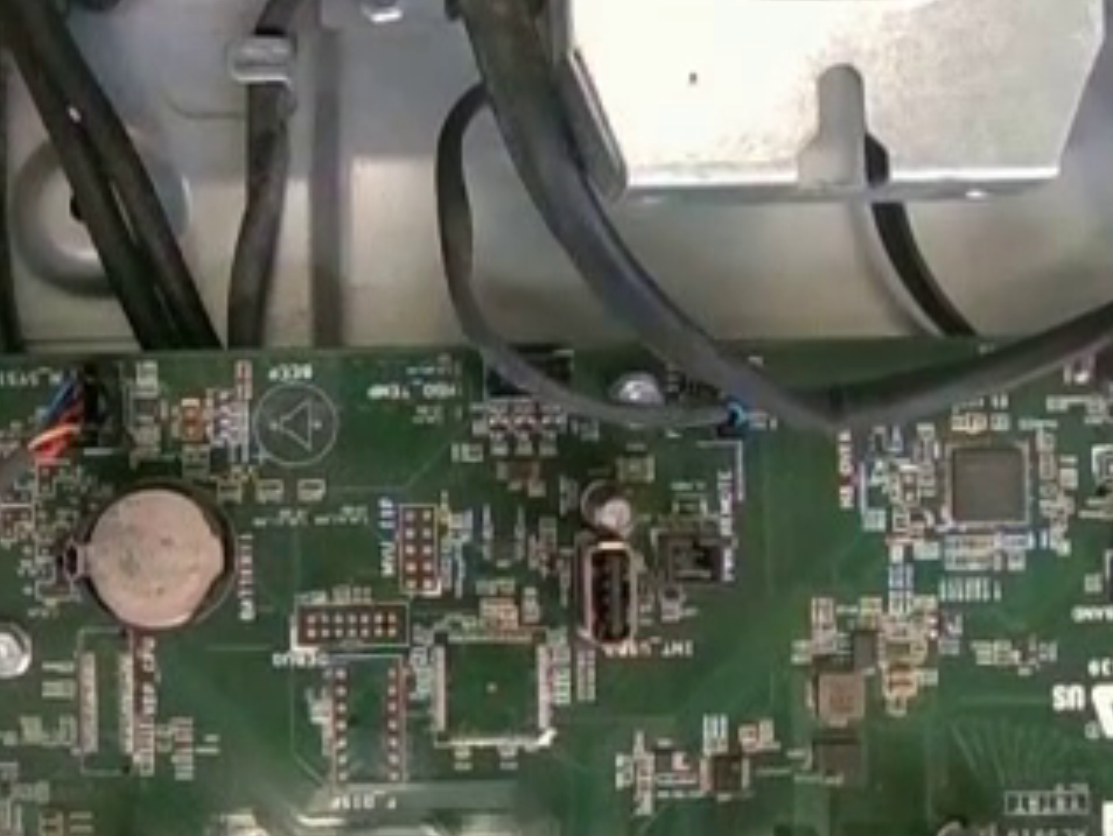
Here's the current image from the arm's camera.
Does the coin battery come in narrower than 0.3 in?
No
Which way, right or left, should the coin battery be shifted to be centred horizontally in the image?
right
